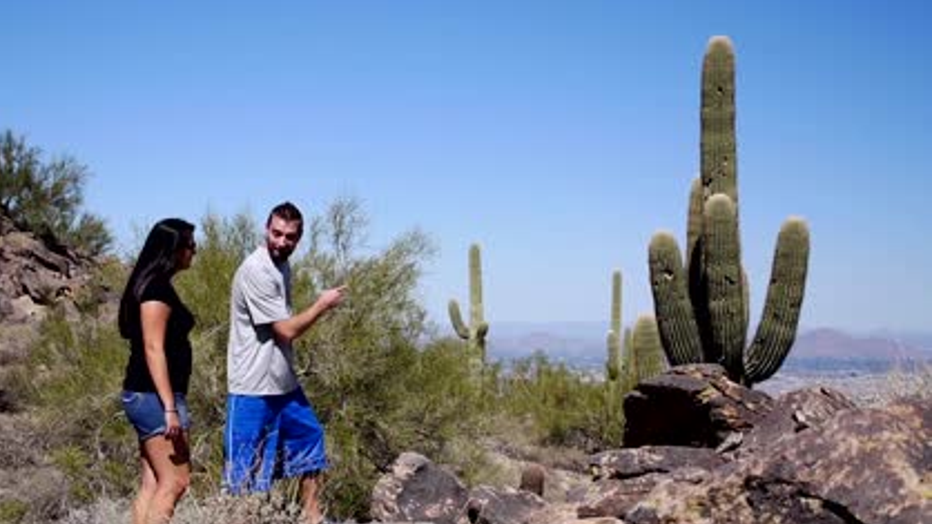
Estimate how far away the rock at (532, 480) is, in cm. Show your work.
Endpoints: (538, 464), (538, 495)
Actual span ~ 18.7 cm
Apparent span = 495 - 464 = 31 px
Focal length ~ 1080 px
Distance from the camera = focal length * actual span / apparent span = 1080 * 18.7 / 31 = 651.5 cm
